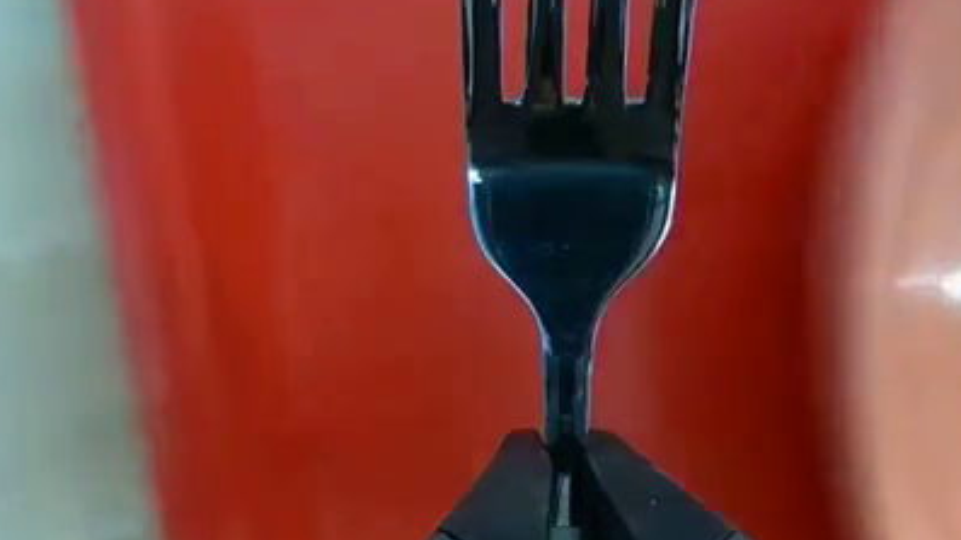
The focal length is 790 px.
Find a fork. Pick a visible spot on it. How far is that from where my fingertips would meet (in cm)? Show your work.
Where the fingertips would meet: at (569, 471), depth: about 11.0 cm
Fork: at (570, 170), depth: about 9.6 cm
Ahead = object depth - fingertip depth = 9.6 - 11.0 = -1.4 cm
Right of the fingertips: about -0.1 cm
Down from the fingertips: about -3.9 cm
Total distance = sqrt(ahead^2 + right^2 + down^2) = sqrt((-1.4)^2 + (-0.1)^2 + (-3.9)^2) = 4.1 cm
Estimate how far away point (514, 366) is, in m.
0.14
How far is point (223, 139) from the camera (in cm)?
11.8
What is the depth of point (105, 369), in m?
0.12
